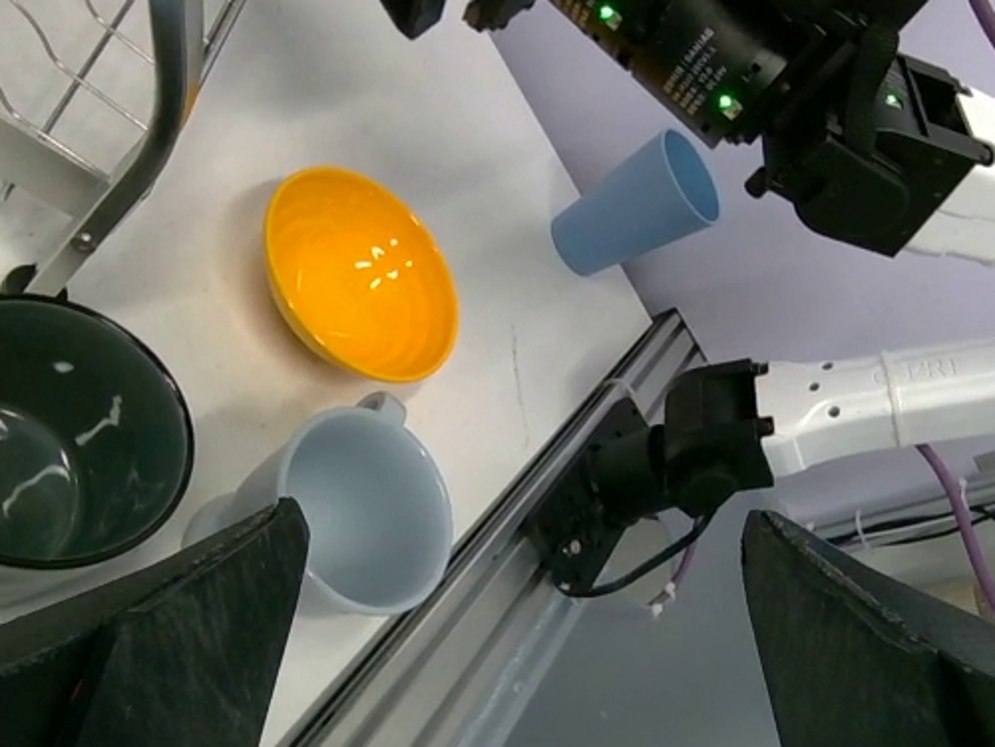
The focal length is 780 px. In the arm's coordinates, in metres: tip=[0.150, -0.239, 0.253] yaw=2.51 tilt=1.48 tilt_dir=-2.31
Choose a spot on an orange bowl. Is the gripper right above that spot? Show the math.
Orange bowl: pixel (359, 273)
Spot straight below the gripper: (41, 699)
Error right in the image ≈ 0.083 m
Error up in the image ≈ 0.255 m
Image right, in the arm's axes = (cos(yaw), sin(yaw)) = (cos(2.51), sin(2.51)) = (-0.807, 0.590)
Image up, in the arm's axes = (-sin(yaw), cos(yaw)) = (-0.590, -0.807)
Move = error right × image right + error up × image up = 0.083 × (-0.807, 0.590) + 0.255 × (-0.590, -0.807) = (-0.217, -0.157) m
Target = tip + move = (0.150, -0.239) + (-0.217, -0.157) = (-0.067, -0.396) m
Length of the move = √((-0.217)² + (-0.157)²) = 0.268 m
Lined up (within 0.02 m)? 0.268 ≥ 0.02, so no
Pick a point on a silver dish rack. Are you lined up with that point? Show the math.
Silver dish rack: pixel (66, 56)
Spot straight below the gripper: (41, 699)
Error right in the image ≈ -0.087 m (as if seen from straight overhead; perspective puts the point's pixel right of the landing spot)
Error up in the image ≈ 0.290 m
Image right, in the arm's axes = (cos(yaw), sin(yaw)) = (cos(2.51), sin(2.51)) = (-0.807, 0.590)
Image up, in the arm's axes = (-sin(yaw), cos(yaw)) = (-0.590, -0.807)
Move = error right × image right + error up × image up = -0.087 × (-0.807, 0.590) + 0.290 × (-0.590, -0.807) = (-0.101, -0.285) m
Target = tip + move = (0.150, -0.239) + (-0.101, -0.285) = (0.049, -0.524) m
Length of the move = √((-0.101)² + (-0.285)²) = 0.302 m
Lined up (within 0.02 m)? 0.302 ≥ 0.02, so no
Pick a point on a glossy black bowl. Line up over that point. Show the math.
Glossy black bowl: pixel (52, 419)
Spot straight below the gripper: (41, 699)
Error right in the image ≈ -0.036 m
Error up in the image ≈ 0.095 m
Image right, in the arm's axes = (cos(yaw), sin(yaw)) = (cos(2.51), sin(2.51)) = (-0.807, 0.590)
Image up, in the arm's axes = (-sin(yaw), cos(yaw)) = (-0.590, -0.807)
Move = error right × image right + error up × image up = -0.036 × (-0.807, 0.590) + 0.095 × (-0.590, -0.807) = (-0.027, -0.098) m
Target = tip + move = (0.150, -0.239) + (-0.027, -0.098) = (0.123, -0.337) m
Length of the move = √((-0.027)² + (-0.098)²) = 0.102 m
Lined up before moving (within 0.02 m)? 0.102 ≥ 0.02, so no
